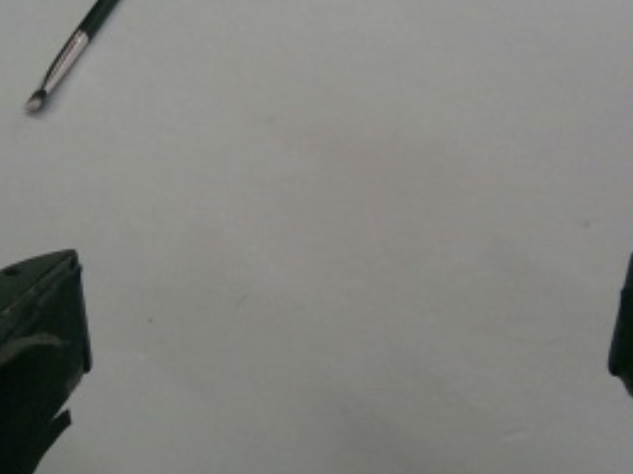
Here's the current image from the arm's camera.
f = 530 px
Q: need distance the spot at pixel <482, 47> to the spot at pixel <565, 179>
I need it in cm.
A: Looks like 7.6 cm.
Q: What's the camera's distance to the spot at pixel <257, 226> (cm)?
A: Roughly 19.7 cm from the viewpoint.
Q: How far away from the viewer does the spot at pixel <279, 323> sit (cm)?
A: 17.7 cm.
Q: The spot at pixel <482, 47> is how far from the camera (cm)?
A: Estimated at 23.9 cm.
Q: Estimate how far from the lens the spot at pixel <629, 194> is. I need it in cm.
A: Roughly 19.6 cm from the viewpoint.
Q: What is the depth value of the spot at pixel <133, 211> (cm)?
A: Maybe 20.3 cm.
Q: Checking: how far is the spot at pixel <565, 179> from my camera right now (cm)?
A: Roughly 20.1 cm from the viewpoint.
